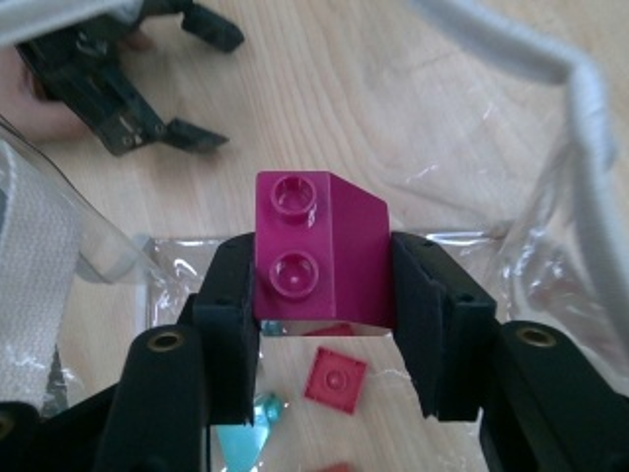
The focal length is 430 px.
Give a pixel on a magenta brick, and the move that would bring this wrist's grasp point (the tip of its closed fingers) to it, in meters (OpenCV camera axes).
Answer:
(321, 252), offset (-0.001, -0.003, -0.026)

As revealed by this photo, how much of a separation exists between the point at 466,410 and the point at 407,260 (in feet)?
0.102

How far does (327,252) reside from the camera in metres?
0.087

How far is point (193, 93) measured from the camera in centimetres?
30.7

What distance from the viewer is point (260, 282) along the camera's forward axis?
0.285 ft

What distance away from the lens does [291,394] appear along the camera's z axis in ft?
0.860

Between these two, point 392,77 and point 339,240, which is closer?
point 339,240

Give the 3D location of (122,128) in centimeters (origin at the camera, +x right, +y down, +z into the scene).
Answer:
(-10.9, -6.1, 23.7)

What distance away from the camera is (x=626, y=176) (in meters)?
0.288

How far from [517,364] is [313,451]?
0.223 metres

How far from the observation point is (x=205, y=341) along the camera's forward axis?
72 mm

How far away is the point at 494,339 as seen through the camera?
0.243 ft

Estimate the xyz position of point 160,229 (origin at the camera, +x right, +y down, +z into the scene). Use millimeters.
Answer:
(-105, -5, 285)

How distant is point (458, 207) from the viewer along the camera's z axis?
286 millimetres

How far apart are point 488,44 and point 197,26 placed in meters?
0.246

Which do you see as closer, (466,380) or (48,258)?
(466,380)

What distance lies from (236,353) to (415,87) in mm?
275

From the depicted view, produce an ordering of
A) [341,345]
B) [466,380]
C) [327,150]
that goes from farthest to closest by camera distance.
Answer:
[327,150]
[341,345]
[466,380]
